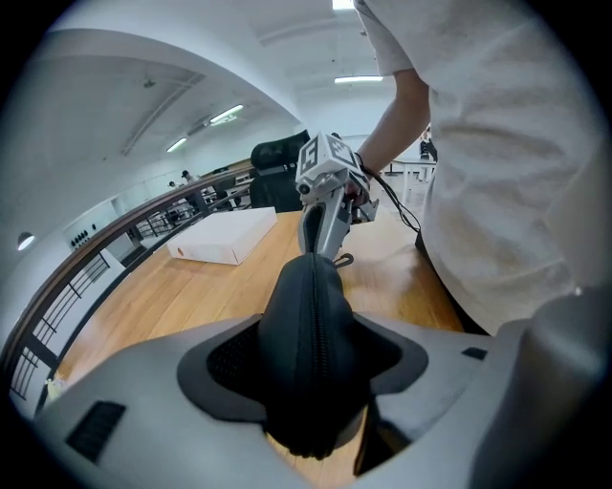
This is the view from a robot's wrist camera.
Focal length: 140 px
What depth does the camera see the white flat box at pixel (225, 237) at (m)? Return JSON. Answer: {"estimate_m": 0.333}
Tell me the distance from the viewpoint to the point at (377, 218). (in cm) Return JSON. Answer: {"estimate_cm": 41.7}
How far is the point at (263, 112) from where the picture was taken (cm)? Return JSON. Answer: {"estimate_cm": 316.8}
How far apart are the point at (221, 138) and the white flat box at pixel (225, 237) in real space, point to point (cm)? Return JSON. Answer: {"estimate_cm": 525.1}
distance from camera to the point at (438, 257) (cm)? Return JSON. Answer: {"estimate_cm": 18.3}
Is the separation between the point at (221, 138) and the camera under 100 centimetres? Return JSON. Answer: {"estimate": false}
